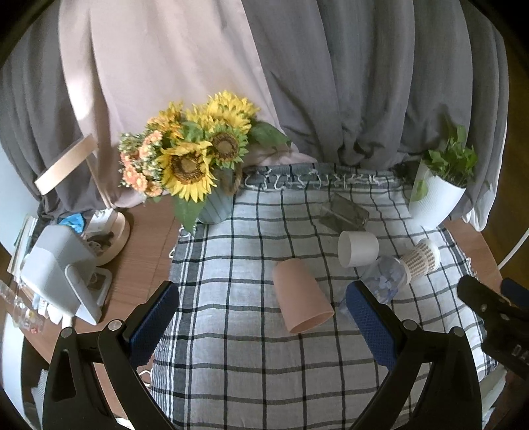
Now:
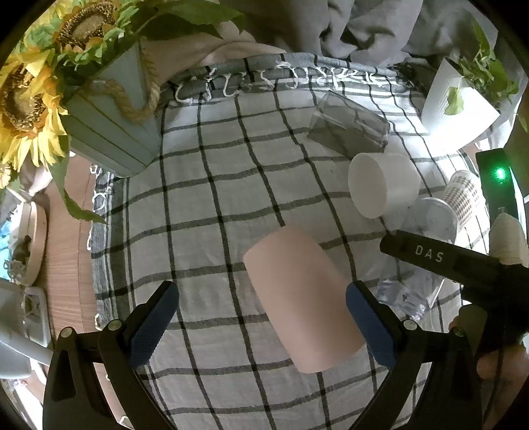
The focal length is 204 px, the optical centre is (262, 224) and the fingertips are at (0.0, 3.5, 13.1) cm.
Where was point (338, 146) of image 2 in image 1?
[336, 228]
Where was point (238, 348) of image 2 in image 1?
[256, 325]
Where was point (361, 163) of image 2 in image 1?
[342, 236]
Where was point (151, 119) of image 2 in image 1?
[232, 194]
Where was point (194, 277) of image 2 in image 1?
[241, 283]
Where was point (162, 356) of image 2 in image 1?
[206, 324]
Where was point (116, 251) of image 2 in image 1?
[194, 262]
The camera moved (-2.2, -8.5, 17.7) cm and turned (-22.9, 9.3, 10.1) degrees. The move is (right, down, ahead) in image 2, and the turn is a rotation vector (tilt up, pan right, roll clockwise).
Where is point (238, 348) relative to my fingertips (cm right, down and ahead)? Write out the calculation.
Same point in image 1: (256, 325)
Lens distortion: large, but it mostly cancels out here
Corrected for the turn = (256, 325) rotated by (22.9, -9.3, -10.1) degrees = (234, 239)
Parallax in y = 239 - 348 = -109 px
Pixels from centre = 239 - 224 = 15 px
Depth = (focal length * move down - pixels from centre * move ahead) / parallax = (204 * (-8.5) - 15 * 17.7) / (-109) = (-1734 - 265.5) / (-109) = -1999.5 / (-109) = 18.3 cm
Right of the camera ≈ -2.4 cm
Down from the camera ≈ 13.0 cm
Offset = (right, down, depth) - fingertips = (-2.4, 13.0, 18.3) - (0.0, 3.5, 13.1) = (-2.4, 9.5, 5.2) cm
Between the fingers? no
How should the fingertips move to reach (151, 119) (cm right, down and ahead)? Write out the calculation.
Same point in image 1: (232, 194)
Lens distortion: too large to triangulate
Estimated depth ≈ 21.0 cm
Right of the camera ≈ -14.3 cm
Down from the camera ≈ -13.6 cm
Offset = (right, down, depth) - fingertips = (-14.3, -13.6, 21.0) - (0.0, 3.5, 13.1) = (-14.3, -17.1, 7.9) cm
Between the fingers? no
